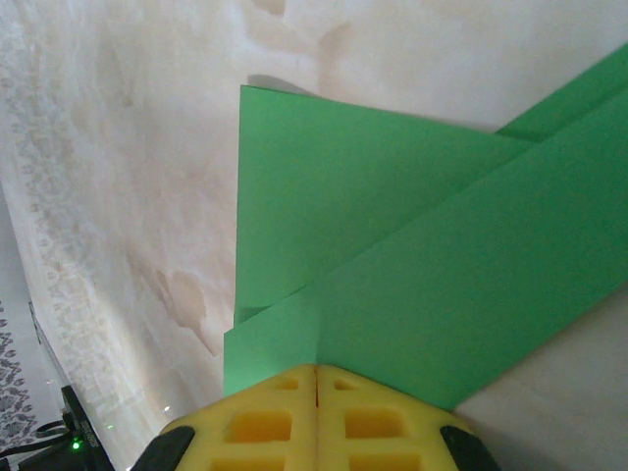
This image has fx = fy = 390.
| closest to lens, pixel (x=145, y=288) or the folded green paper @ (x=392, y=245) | folded green paper @ (x=392, y=245) |
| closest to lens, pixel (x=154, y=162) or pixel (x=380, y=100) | pixel (x=380, y=100) |
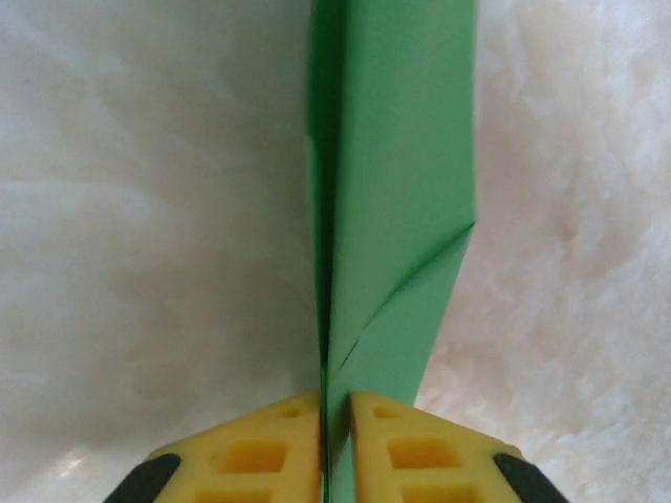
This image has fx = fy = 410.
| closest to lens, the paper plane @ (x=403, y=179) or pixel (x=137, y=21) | pixel (x=137, y=21) |
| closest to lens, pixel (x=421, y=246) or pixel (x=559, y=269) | pixel (x=421, y=246) |
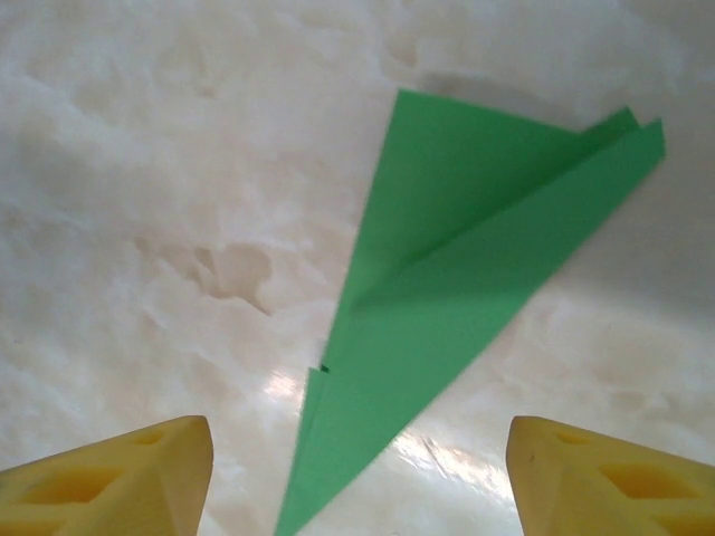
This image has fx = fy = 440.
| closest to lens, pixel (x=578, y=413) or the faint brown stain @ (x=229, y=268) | pixel (x=578, y=413) |
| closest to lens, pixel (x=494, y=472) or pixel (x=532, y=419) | pixel (x=532, y=419) |
